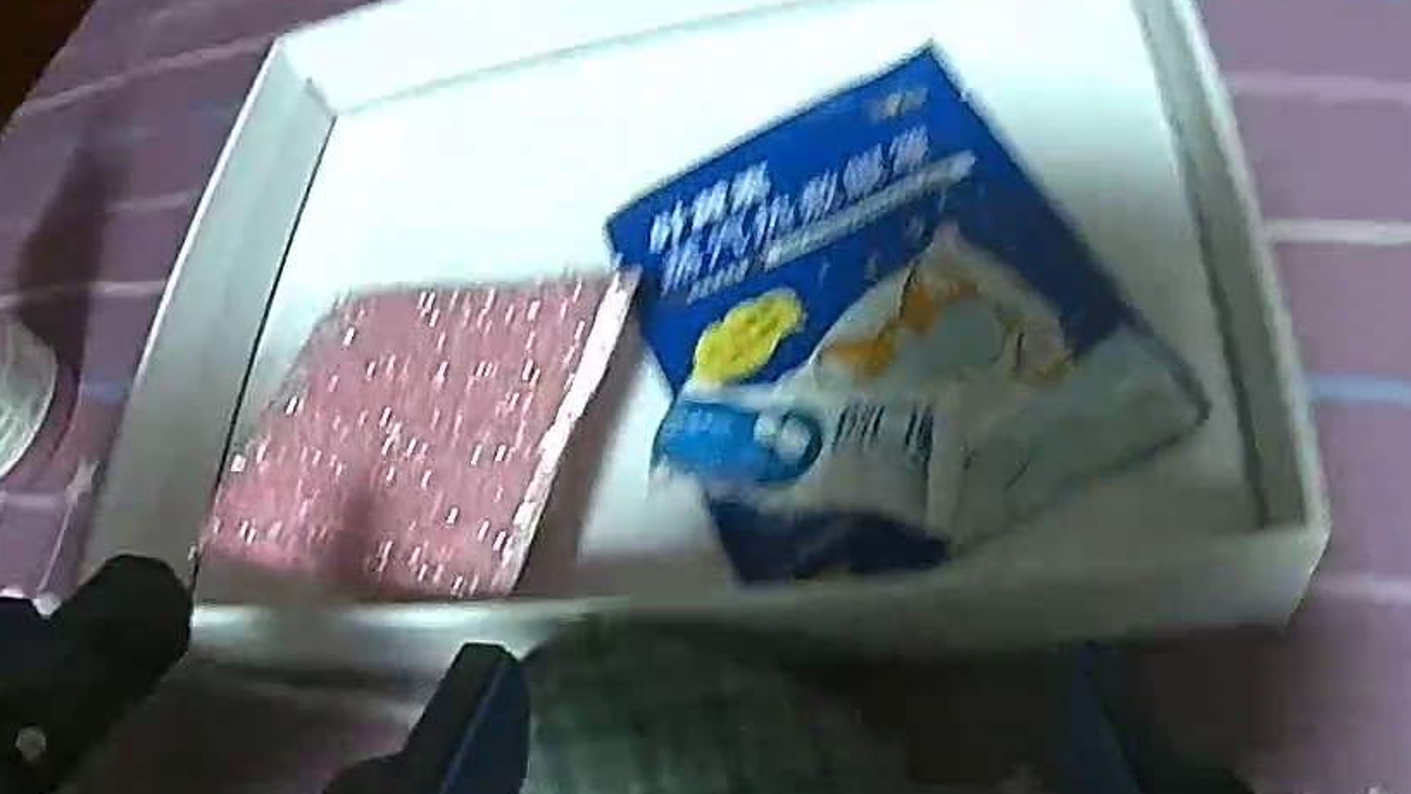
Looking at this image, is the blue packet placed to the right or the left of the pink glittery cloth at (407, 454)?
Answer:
right
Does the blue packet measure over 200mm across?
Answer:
no
